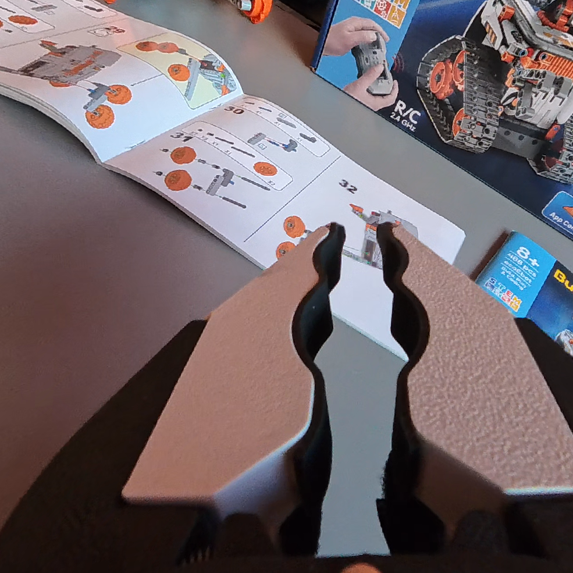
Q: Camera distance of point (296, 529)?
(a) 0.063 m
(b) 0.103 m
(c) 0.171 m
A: (c) 0.171 m
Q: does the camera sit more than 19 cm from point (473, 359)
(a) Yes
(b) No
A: (b) No
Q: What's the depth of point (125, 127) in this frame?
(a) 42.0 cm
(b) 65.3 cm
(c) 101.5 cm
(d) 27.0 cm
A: (d) 27.0 cm
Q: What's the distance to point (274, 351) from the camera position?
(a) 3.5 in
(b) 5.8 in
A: (a) 3.5 in
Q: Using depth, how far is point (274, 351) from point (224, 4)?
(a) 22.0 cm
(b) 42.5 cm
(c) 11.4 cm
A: (b) 42.5 cm
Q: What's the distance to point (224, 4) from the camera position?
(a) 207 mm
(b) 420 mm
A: (b) 420 mm
